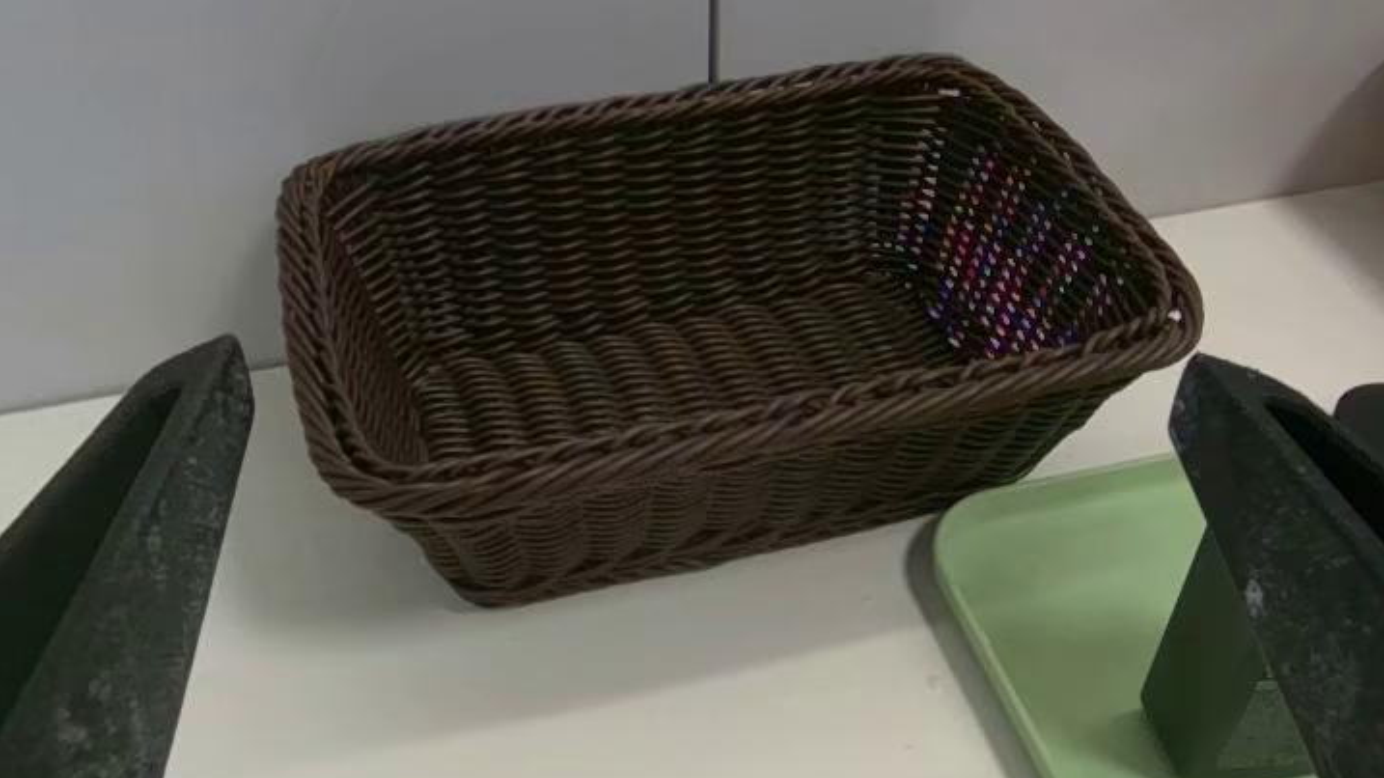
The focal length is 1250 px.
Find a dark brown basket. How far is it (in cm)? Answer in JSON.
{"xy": [732, 317], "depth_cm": 55.3}
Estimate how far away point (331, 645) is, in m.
0.443
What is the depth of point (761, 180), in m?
0.531
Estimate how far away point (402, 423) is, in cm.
48.1
